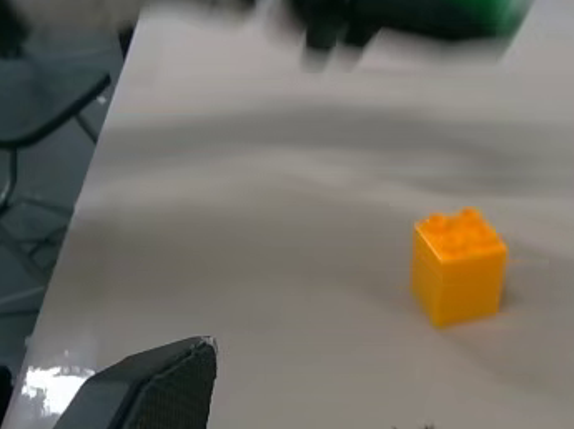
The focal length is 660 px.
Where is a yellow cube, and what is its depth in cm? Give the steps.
Position in the image: (458, 253)
Endpoints: (459, 213), (459, 321)
Size in the image = 321 - 213 = 108 px
Real size ≈ 4.6 cm
Depth = focal length * real size / size in the image = 660 * 4.6 / 108 = 28.1 cm
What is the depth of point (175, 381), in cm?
8.2
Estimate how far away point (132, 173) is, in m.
0.375
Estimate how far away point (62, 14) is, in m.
0.330
